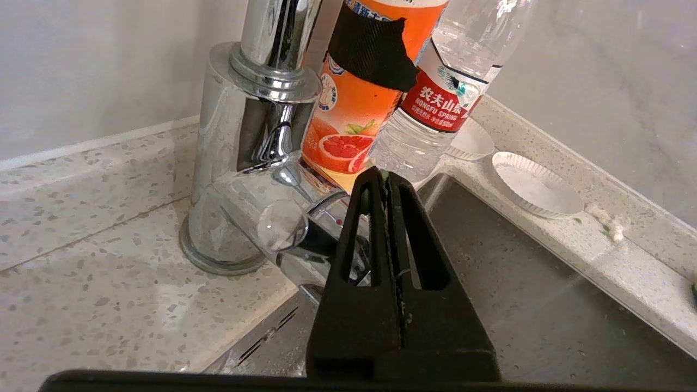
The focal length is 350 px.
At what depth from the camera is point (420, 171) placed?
36.4 cm

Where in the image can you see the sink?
(523, 305)

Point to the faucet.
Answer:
(256, 131)
